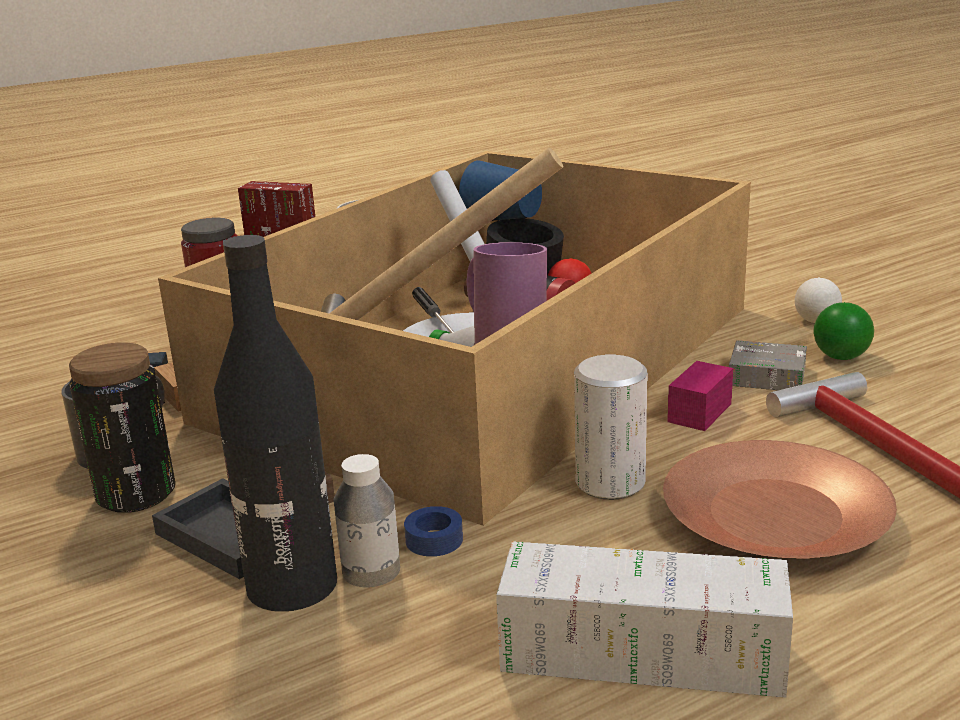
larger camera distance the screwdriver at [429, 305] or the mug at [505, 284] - the screwdriver
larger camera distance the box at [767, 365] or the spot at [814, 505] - the box at [767, 365]
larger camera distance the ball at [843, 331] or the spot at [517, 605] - the ball at [843, 331]
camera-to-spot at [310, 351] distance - 103.6cm
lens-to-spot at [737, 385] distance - 122.1cm
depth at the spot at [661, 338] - 123.1cm
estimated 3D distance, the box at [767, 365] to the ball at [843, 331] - 10.5cm
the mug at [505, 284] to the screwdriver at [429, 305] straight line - 33.9cm
